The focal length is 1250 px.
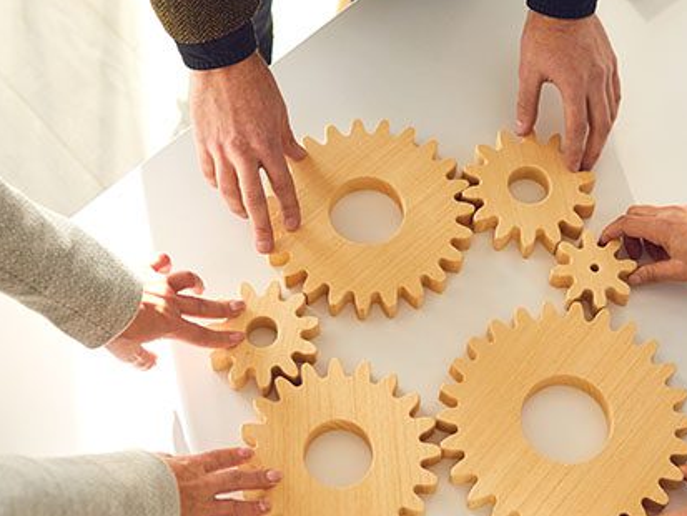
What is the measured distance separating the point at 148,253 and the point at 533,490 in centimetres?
51

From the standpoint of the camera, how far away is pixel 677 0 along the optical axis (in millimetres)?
1601

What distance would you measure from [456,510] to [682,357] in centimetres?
31

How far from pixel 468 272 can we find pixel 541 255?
3.5 inches

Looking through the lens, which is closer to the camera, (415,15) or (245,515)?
(245,515)

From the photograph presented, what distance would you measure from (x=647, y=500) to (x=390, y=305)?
342 mm

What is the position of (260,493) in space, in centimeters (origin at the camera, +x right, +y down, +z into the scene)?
(-8, 24, 127)

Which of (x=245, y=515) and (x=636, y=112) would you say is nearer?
(x=245, y=515)

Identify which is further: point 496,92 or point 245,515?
point 496,92

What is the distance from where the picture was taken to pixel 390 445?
1290mm

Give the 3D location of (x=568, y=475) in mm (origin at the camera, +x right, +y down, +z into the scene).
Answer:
(231, 223, 1278)

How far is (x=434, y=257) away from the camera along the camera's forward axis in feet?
4.61

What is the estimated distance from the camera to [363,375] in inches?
52.3

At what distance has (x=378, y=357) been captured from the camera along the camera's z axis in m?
1.37

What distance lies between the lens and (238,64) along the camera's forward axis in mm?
1407

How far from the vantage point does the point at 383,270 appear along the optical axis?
139 centimetres

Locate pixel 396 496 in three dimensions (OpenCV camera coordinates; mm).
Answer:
(54, 243, 1265)

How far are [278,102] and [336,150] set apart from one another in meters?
0.09

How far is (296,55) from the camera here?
1565mm

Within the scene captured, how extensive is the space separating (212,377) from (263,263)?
0.15 metres

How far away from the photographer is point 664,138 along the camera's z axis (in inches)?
59.1
